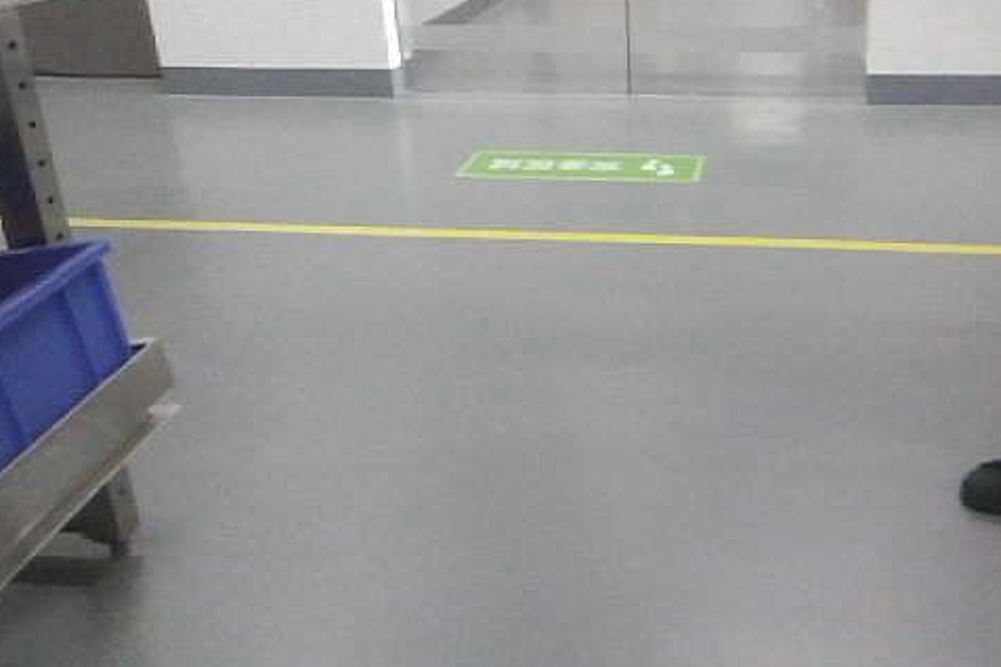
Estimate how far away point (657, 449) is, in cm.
178.6
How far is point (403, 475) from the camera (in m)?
1.723
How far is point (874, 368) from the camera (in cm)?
196.1
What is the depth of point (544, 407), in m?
1.904
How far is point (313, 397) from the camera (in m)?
1.967
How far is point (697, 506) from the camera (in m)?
1.622
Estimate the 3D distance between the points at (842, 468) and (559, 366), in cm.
62.2
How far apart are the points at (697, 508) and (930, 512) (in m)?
0.359
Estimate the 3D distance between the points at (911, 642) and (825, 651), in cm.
11.4
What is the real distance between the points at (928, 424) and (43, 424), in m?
1.363
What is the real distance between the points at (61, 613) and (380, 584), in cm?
44.7
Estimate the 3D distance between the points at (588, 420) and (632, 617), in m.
0.530
